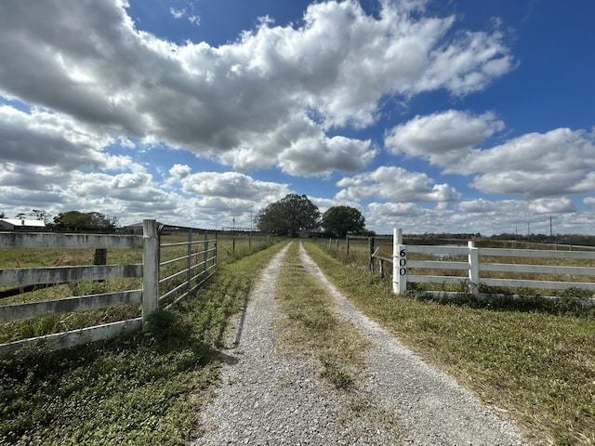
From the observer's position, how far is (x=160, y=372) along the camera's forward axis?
3.01 metres

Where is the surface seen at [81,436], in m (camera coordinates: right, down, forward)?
(-1.64, 1.62, 2.13)

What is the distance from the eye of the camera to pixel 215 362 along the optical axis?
3.39 m

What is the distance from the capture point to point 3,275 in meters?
2.88

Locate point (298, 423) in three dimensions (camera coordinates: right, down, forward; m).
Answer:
(0.01, 1.68, 2.35)

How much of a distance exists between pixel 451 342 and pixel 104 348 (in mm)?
4567

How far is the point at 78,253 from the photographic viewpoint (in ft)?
41.3

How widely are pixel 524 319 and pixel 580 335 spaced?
0.88 m

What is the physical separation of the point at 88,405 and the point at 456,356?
4.03 m

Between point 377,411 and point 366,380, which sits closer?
point 377,411

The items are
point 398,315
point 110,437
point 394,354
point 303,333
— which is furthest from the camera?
point 398,315

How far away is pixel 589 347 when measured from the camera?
147 inches

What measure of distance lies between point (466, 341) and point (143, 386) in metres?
4.12

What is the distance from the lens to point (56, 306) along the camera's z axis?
3236 millimetres

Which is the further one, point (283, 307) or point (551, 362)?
point (283, 307)

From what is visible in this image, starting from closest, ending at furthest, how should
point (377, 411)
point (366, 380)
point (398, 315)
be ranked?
point (377, 411), point (366, 380), point (398, 315)

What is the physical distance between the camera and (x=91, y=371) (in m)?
2.92

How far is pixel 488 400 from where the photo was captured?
269 cm

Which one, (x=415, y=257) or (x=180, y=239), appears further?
(x=180, y=239)

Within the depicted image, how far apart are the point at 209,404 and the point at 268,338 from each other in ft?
5.56

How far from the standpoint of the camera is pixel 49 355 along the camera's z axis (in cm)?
311

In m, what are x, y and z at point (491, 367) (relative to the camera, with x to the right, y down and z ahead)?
(2.26, 1.68, 3.26)

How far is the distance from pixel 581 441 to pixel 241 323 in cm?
421
